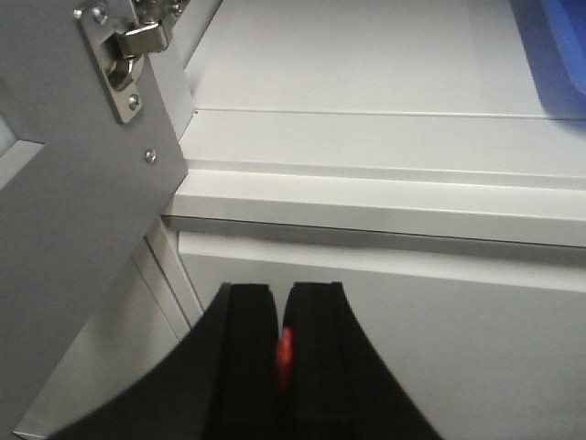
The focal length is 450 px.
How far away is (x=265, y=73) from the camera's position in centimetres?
37.8

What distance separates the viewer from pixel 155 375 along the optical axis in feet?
0.247

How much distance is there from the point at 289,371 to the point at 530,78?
33.5cm

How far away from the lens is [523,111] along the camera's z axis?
31.2 cm

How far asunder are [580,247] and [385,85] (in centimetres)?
17.1

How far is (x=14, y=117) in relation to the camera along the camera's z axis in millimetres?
182

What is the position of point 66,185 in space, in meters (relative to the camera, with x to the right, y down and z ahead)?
(-0.097, -0.007, 0.206)

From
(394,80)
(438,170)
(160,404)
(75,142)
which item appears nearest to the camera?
(160,404)

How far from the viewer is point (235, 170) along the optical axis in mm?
309

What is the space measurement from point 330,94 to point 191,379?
299 mm

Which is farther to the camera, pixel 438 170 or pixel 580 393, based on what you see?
pixel 580 393

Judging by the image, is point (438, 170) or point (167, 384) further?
point (438, 170)

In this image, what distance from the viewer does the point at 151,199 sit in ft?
0.896

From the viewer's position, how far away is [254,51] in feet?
1.327

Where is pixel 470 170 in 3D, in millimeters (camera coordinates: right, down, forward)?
(115, -19, 277)

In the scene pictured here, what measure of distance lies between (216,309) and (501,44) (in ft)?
1.206

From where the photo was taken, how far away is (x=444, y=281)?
31.4 cm

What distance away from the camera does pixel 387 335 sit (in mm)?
371

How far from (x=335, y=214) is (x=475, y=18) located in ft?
0.817

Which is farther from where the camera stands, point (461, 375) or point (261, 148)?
point (461, 375)

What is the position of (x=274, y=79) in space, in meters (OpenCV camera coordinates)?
(-0.006, -0.100, 0.371)

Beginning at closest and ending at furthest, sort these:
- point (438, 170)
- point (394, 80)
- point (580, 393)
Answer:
point (438, 170) → point (394, 80) → point (580, 393)

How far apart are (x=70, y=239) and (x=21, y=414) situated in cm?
7.9
